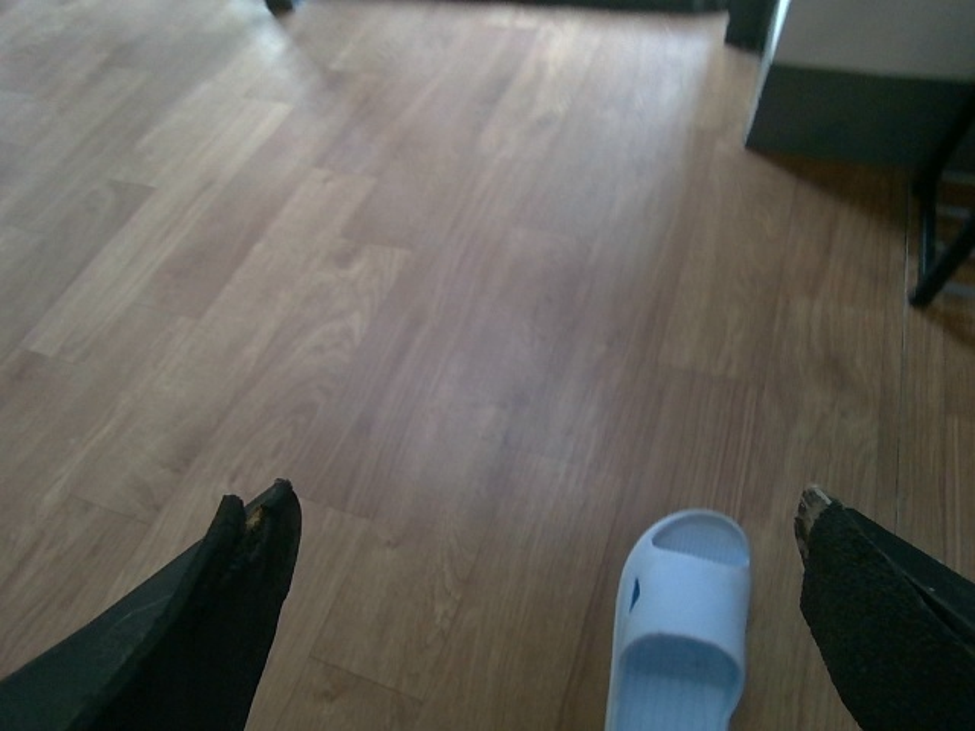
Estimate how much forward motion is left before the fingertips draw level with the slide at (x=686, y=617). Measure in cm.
19 cm
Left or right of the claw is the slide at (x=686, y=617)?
right
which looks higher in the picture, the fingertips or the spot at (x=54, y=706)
the fingertips
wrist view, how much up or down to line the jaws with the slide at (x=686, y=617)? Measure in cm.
27 cm down
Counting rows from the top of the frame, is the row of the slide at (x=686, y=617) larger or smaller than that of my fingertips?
larger
